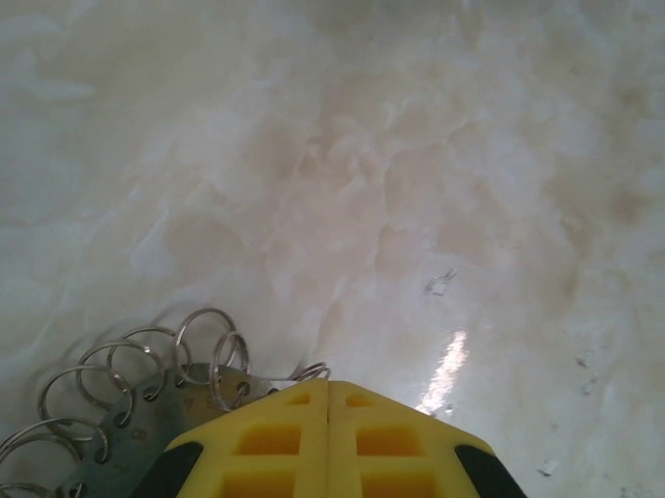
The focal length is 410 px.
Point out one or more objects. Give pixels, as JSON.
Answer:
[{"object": "keyring", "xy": [135, 389]}]

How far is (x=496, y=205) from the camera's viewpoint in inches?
6.92

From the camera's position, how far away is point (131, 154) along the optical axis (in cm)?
13.7

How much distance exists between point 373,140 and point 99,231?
0.106m

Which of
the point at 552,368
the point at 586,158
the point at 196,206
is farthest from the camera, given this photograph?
the point at 586,158

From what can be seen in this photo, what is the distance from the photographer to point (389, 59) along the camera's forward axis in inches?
7.10

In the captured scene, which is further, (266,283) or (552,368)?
(552,368)

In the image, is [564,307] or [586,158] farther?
[586,158]

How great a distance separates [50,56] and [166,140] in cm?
4.8

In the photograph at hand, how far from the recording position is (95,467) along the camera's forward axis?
0.110 m

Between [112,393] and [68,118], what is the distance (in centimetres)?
9.0

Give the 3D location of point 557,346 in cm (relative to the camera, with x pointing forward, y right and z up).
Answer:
(16.6, 9.5, -3.8)

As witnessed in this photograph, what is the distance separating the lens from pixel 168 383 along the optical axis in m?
0.122

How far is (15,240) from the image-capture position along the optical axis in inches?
4.74

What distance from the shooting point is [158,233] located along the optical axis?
133 mm

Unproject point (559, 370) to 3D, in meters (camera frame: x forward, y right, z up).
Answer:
(0.163, 0.094, -0.048)

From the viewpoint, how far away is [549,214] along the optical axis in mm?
183

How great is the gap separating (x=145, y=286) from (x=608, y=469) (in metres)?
0.185
